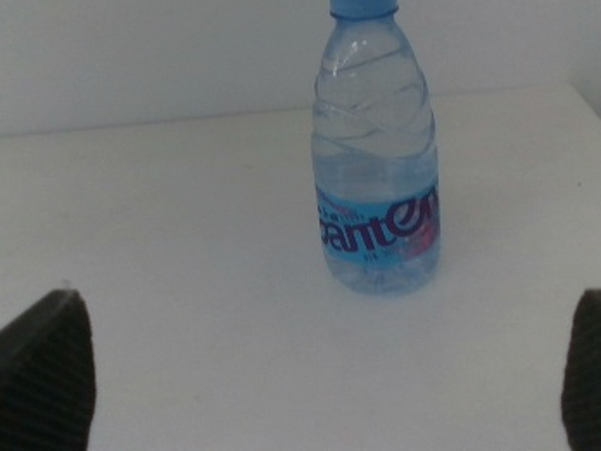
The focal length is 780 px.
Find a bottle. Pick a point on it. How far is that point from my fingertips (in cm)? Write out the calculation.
Where the fingertips would meet: at (332, 346), depth ≈ 11.9 cm
Bottle: at (375, 151), depth ≈ 37.3 cm
Ahead = object depth − fingertip depth = 37.3 − 11.9 = 25.4 cm
Right of the fingertips ≈ 3.5 cm
Down from the fingertips ≈ -2.5 cm
Straight-line distance = √(ahead² + right² + down²) = √(25.4² + 3.5² + (-2.5)²) = 25.8 cm
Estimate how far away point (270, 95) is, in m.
0.652
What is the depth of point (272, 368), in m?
0.375
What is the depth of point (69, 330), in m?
0.106
